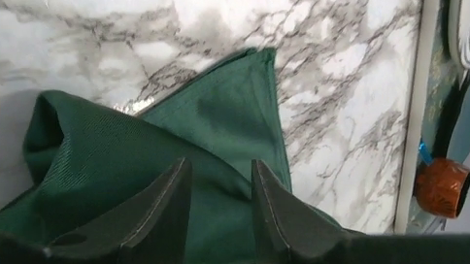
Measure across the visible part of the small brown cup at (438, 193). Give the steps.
Real size ~ 7.7 cm
Edges: (431, 213), (450, 160)
Size in pixels = sqrt((450 - 431)**2 + (213 - 160)**2) = 56 px
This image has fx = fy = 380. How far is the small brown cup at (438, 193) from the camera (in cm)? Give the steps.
Depth = focal length * real size / size in pixels = 380 * 7.7 / 56 = 52.2 cm
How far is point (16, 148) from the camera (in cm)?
14.0
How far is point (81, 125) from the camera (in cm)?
14.8
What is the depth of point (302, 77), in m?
0.273
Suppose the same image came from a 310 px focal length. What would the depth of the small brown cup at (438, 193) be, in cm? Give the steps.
Depth = focal length * real size / size in pixels = 310 * 7.7 / 56 = 42.6 cm
